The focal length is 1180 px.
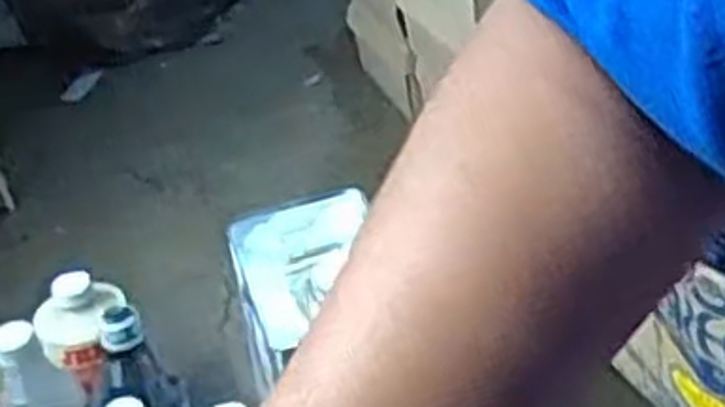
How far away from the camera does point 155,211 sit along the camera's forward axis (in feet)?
4.232

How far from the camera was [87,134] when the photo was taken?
1470mm

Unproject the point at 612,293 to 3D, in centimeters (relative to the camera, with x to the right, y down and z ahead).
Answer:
(6.7, 2.4, 31.9)

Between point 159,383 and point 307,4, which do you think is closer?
point 159,383

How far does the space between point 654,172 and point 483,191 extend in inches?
1.81

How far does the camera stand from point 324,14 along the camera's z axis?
1.641 m

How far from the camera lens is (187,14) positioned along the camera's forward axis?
5.294ft

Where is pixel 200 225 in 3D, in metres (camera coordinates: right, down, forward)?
(-0.168, 0.021, 1.252)

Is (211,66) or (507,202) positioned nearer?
(507,202)

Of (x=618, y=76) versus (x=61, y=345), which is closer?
(x=618, y=76)

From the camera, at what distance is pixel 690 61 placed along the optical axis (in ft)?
0.931

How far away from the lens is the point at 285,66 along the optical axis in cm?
161.4

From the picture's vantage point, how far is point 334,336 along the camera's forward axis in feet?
1.049

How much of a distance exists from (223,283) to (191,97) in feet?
1.409

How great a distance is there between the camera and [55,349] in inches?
37.94

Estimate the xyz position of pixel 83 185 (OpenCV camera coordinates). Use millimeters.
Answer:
(-322, -22, 1390)

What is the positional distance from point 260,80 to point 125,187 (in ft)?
1.001

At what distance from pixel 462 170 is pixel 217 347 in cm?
84.2

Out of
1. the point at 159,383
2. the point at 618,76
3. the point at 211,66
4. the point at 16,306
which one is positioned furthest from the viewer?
the point at 211,66

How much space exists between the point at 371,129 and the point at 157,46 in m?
0.380

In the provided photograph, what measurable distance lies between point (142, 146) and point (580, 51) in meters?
1.206

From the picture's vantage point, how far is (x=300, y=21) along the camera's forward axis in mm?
1637

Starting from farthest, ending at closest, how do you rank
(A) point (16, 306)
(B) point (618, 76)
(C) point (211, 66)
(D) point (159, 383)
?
(C) point (211, 66)
(A) point (16, 306)
(D) point (159, 383)
(B) point (618, 76)
